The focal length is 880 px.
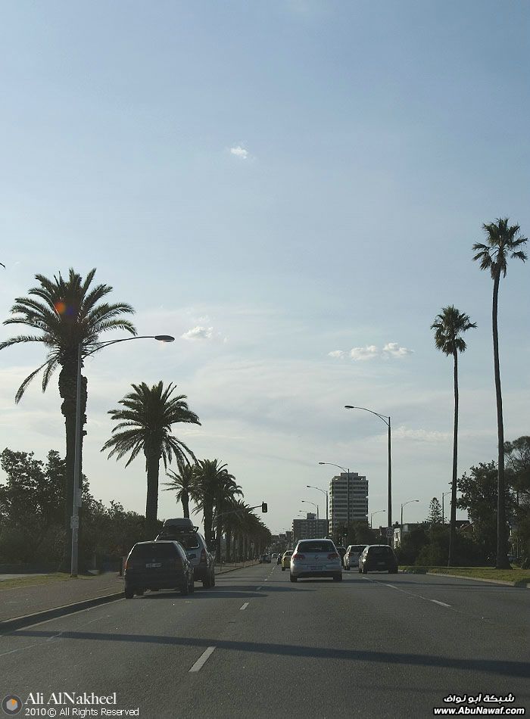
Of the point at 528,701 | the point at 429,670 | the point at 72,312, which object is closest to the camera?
the point at 528,701

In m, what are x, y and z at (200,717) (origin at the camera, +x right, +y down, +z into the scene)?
(-0.61, 3.37, 8.24)

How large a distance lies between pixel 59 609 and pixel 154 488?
3114cm

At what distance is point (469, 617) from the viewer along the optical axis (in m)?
17.2

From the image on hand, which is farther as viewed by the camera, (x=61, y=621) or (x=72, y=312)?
(x=72, y=312)

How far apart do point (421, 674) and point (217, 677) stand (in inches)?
94.2

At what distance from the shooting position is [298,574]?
3288 centimetres

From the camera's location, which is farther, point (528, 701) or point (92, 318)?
point (92, 318)

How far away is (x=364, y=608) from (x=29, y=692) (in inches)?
439

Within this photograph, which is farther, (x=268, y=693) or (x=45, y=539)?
(x=45, y=539)

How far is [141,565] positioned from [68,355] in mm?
18400

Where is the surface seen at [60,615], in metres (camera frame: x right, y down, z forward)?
(-4.46, 5.58, 19.08)

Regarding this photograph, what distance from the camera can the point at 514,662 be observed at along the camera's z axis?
11.1 meters

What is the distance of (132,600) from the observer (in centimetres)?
2392

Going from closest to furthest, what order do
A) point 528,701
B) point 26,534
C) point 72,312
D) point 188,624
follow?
point 528,701 < point 188,624 < point 72,312 < point 26,534

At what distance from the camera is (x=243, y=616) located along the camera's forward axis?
17906 millimetres

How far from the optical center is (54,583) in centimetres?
3134

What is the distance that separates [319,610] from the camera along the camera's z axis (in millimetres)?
18969

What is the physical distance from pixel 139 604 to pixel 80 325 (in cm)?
2116

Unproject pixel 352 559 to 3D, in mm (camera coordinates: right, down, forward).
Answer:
(5484, 12559, 54906)

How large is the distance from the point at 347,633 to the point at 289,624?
1.98m

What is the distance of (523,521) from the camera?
6750 cm

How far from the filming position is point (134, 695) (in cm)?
930
